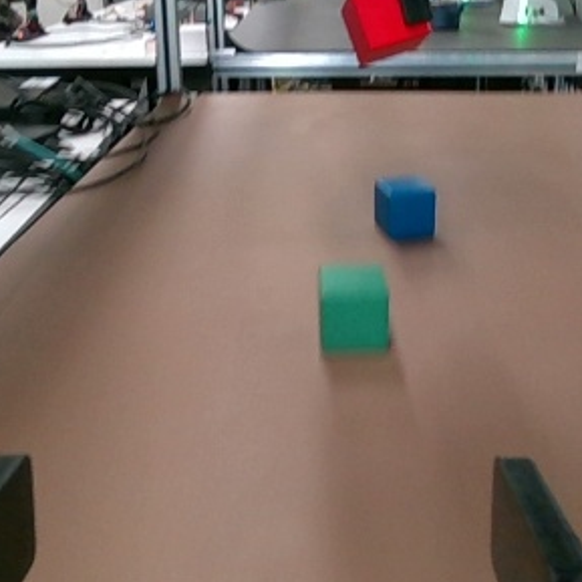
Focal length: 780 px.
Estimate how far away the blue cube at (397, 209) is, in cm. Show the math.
Real span ≈ 6.3 cm
Edges: (375, 209), (435, 209)
Span in the image = 435 - 375 = 60 px
Depth = focal length · real span / span in the image = 780 · 6.3 / 60 = 81.9 cm
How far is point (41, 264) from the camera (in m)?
0.74
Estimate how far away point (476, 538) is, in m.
0.40
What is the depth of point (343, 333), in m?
0.58
